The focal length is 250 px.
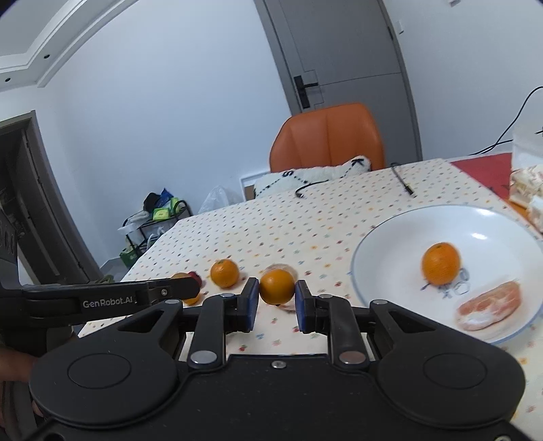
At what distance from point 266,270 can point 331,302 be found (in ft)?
0.744

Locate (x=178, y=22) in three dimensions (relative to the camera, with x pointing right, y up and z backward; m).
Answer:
(-0.765, 1.524, -1.355)

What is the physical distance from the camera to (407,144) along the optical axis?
1639 mm

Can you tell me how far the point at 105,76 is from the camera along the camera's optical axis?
1.547 meters

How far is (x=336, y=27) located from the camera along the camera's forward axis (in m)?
1.317

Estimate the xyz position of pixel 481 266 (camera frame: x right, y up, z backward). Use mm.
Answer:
(212, -45, -202)

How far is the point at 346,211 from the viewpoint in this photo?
0.429 metres

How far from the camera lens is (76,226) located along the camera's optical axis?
2.248 meters

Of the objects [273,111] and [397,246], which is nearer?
[397,246]

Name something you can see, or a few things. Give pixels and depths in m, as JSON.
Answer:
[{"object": "white bowl", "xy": [379, 237], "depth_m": 0.272}]

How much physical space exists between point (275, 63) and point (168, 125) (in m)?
0.934

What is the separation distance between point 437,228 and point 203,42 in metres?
1.916

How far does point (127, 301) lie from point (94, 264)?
9.788ft

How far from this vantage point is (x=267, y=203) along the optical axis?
588 millimetres

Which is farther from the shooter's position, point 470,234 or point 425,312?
point 470,234

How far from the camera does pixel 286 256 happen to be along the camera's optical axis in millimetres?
356

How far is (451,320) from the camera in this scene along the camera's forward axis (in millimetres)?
172

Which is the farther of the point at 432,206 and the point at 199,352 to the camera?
the point at 432,206
